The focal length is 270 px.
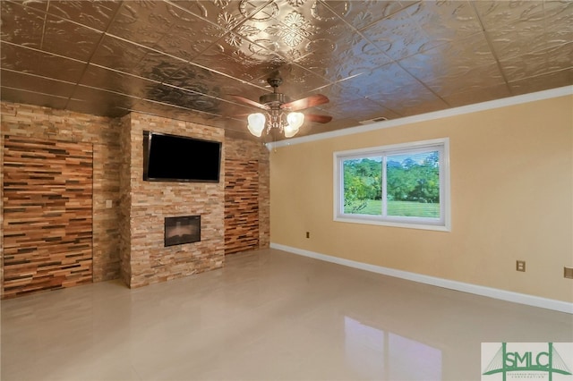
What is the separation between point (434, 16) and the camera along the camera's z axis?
1.79 m

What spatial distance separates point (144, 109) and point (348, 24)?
3.04m

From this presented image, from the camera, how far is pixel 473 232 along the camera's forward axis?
3.66m

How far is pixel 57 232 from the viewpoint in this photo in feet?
12.5

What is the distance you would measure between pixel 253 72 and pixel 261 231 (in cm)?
431

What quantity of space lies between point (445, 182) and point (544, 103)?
4.48 ft

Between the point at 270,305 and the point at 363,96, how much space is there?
2765 millimetres

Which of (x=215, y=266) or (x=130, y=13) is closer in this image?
(x=130, y=13)

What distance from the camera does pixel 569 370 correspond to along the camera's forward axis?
2.12 meters

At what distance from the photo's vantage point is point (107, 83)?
2859 millimetres

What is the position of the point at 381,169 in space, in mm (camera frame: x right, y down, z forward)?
(1652, -365, 4711)

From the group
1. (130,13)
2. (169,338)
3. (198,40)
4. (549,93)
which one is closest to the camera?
(130,13)

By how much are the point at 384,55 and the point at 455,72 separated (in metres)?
0.87

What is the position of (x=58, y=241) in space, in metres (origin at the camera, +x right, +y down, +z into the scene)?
(-3.19, 0.71, 3.81)

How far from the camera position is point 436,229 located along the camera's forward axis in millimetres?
3961

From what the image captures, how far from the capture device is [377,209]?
4.77 m

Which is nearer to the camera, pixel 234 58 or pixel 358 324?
pixel 234 58

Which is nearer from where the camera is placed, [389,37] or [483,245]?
[389,37]

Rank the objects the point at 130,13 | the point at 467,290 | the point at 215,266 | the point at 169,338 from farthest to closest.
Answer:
the point at 215,266, the point at 467,290, the point at 169,338, the point at 130,13

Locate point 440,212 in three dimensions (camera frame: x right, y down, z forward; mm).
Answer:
(2283, 324, 4020)

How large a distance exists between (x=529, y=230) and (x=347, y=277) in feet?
7.83

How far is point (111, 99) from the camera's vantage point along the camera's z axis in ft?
11.0

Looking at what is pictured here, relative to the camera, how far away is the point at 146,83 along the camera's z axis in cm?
285
